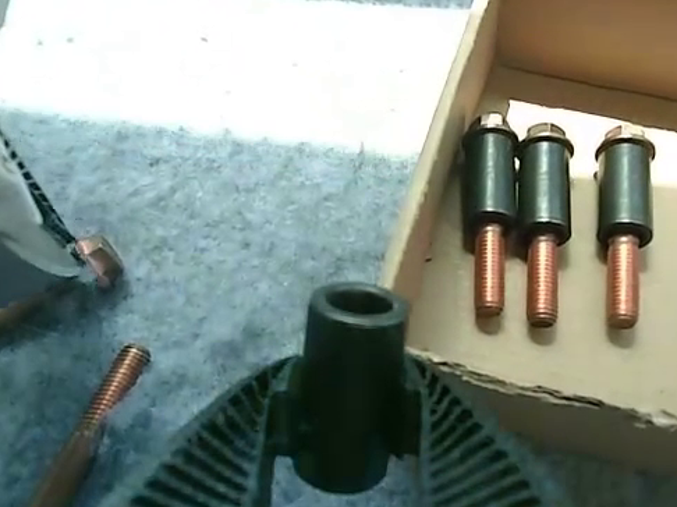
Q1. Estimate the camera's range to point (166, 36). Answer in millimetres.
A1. 283

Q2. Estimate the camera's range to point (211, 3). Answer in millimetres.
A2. 294

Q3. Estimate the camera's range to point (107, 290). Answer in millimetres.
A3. 219

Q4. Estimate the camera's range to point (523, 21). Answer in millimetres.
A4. 238

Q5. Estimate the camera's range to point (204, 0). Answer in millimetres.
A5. 295

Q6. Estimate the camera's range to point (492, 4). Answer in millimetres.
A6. 217

